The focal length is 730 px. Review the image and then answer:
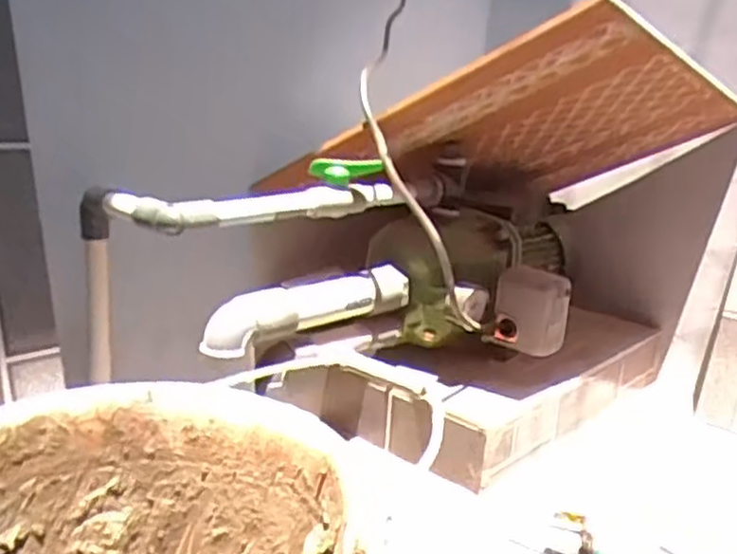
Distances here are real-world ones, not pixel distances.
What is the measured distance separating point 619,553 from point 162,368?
26.23 inches

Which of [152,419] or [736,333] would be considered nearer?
[152,419]

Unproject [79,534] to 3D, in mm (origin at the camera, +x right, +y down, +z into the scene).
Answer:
(-196, 174, 492)

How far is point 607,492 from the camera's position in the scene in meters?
1.024

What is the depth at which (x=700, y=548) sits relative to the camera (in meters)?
0.973

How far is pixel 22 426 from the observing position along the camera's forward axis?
1.517ft

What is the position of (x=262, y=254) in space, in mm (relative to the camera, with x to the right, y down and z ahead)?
(-137, -29, 941)

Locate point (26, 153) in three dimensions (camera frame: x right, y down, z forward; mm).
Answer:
(-333, -120, 708)

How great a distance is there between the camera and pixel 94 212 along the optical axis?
746mm

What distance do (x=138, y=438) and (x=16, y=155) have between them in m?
0.352

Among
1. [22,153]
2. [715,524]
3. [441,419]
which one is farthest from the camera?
[715,524]

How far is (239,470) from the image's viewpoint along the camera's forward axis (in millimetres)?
501

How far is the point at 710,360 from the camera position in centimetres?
104.4

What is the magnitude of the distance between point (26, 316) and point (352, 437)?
0.385 meters

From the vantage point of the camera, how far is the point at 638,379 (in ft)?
3.744

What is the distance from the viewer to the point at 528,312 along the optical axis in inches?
33.37

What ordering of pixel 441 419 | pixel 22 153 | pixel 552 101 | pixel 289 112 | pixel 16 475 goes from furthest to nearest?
pixel 289 112, pixel 552 101, pixel 441 419, pixel 22 153, pixel 16 475

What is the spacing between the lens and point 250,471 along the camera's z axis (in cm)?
49.8

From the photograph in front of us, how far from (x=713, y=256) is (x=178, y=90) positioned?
0.871 m

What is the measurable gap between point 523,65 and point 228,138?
59.4 centimetres

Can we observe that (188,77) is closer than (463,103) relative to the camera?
No

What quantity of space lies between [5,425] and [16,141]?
0.348 meters

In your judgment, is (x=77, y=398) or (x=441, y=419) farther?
(x=441, y=419)
